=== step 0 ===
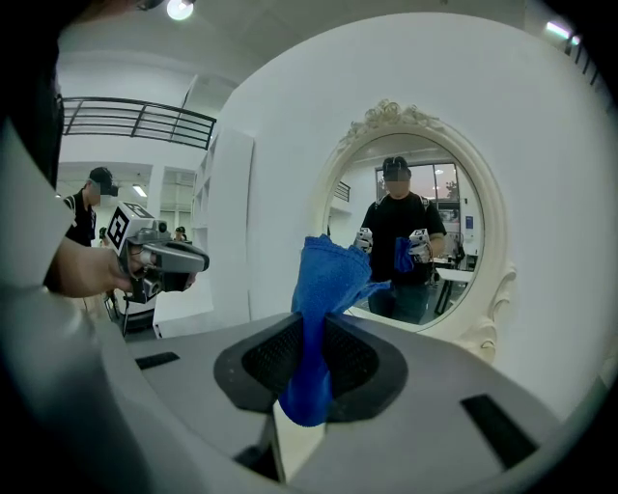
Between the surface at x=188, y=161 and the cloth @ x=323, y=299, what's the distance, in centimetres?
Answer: 366.7 cm.
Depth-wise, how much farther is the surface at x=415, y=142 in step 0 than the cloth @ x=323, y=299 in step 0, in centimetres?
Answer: 20.5 cm.
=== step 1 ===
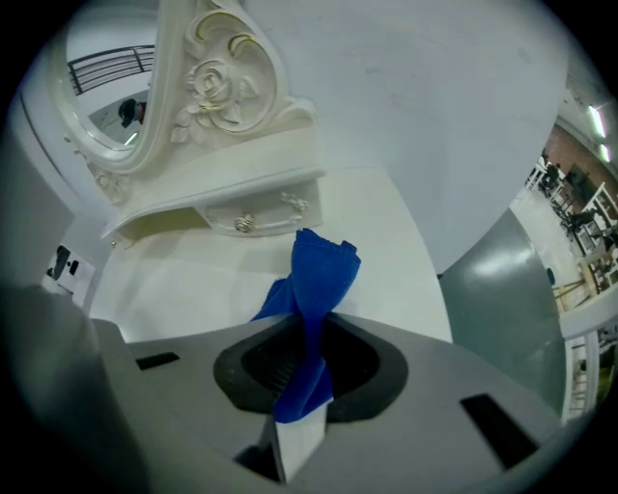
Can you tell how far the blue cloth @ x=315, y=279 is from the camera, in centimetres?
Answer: 10.9 cm.
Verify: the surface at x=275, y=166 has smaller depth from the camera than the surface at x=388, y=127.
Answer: Yes.
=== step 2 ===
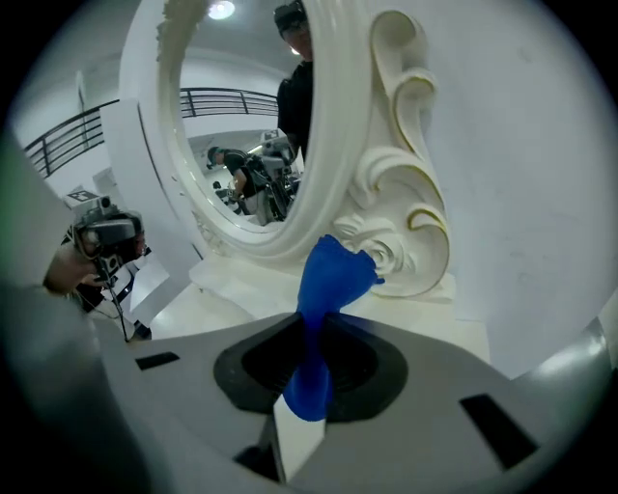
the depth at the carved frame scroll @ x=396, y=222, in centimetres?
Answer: 14.8 cm.
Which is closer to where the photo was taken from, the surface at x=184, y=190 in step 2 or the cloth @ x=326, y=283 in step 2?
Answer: The cloth @ x=326, y=283 in step 2.
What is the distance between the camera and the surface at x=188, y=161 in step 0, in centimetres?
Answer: 220.3 cm.
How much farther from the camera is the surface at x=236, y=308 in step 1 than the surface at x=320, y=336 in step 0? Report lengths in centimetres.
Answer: 5.3 cm.
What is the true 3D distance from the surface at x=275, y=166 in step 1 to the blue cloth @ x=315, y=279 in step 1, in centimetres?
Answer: 10.8 cm.
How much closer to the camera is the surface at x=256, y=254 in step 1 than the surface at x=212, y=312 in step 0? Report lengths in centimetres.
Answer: 57.8 cm.
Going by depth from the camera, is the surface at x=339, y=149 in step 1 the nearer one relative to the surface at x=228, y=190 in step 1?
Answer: No.
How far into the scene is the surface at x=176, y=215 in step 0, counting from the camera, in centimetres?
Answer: 282.3 cm.
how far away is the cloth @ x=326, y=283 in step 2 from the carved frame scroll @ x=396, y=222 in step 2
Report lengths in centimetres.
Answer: 10.8 cm.
